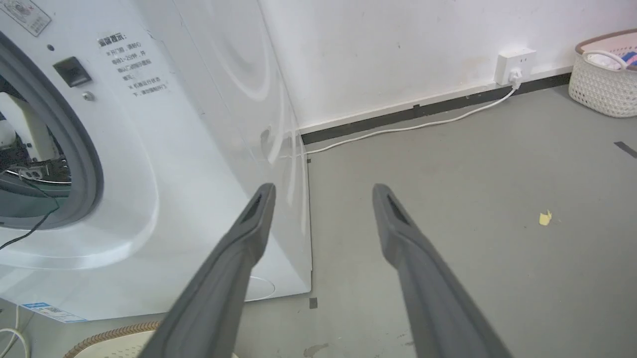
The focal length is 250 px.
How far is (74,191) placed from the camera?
288 millimetres

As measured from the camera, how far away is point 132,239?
1.154ft

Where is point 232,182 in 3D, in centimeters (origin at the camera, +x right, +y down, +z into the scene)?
(-9.2, 0.7, 26.5)

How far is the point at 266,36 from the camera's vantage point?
0.600m

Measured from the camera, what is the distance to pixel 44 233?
343 mm

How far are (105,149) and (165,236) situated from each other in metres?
0.132

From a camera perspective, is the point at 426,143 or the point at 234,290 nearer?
the point at 234,290

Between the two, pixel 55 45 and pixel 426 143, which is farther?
pixel 426 143

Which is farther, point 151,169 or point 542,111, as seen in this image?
point 542,111

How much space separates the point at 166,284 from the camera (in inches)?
16.47

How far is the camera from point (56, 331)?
1.837 feet

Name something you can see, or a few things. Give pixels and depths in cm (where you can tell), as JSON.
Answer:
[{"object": "grey door gasket", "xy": [75, 144], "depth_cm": 24.6}, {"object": "white cord", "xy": [398, 130]}, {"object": "wall socket", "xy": [515, 64], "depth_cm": 71.1}, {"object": "yellow scrap", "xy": [545, 217], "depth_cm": 49.2}]

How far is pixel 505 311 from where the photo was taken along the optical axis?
1.305ft

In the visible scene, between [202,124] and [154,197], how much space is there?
0.146 m

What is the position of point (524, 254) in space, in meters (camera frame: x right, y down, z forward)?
(0.401, 0.153, 0.454)

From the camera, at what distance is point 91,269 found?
0.374 metres

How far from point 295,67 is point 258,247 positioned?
27.52 inches

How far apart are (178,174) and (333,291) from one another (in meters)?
0.381
